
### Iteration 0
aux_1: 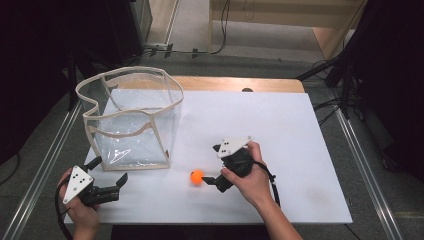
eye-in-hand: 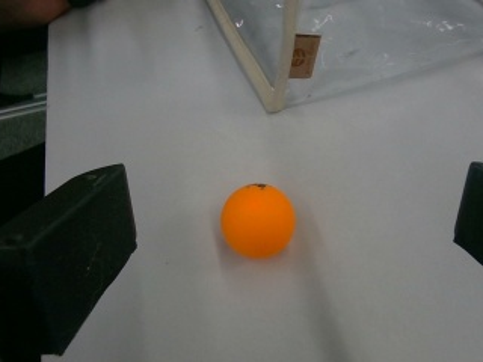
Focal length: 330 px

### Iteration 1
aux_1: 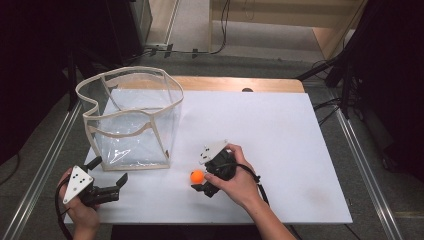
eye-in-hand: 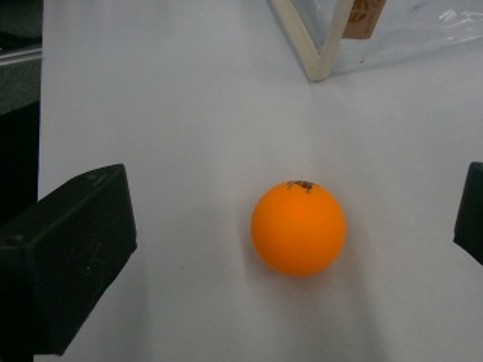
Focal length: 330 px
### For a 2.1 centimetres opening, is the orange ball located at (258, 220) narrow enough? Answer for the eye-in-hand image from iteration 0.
No

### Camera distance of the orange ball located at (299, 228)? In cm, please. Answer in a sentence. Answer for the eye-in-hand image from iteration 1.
The distance from the camera to the orange ball located at (299, 228) is 12.7 centimetres.

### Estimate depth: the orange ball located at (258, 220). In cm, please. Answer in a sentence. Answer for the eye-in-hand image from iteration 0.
From where the picture was taken, the orange ball located at (258, 220) is about 16.6 centimetres away.

